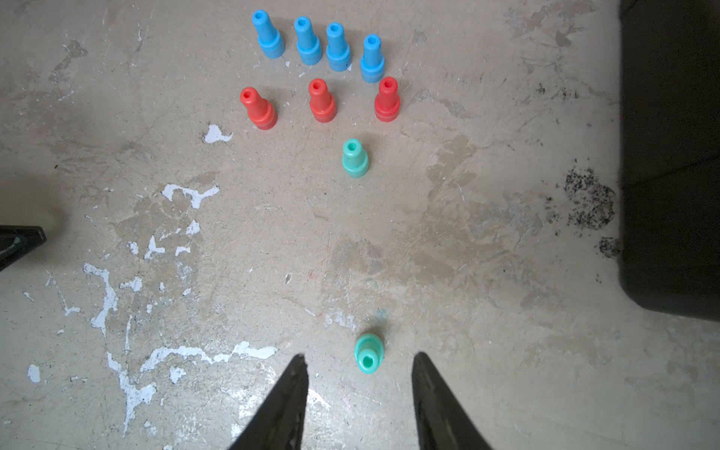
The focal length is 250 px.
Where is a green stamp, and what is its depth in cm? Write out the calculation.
Pixel: (368, 353)
Edges: (354, 353), (384, 353)
Size in the image = 384 - 354 = 30 px
True size ≈ 2.4 cm
Depth = focal length * true size / size in the image = 250 * 2.4 / 30 = 20.0 cm
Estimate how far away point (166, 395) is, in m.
0.23
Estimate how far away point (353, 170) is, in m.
0.24
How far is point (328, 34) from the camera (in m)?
0.25
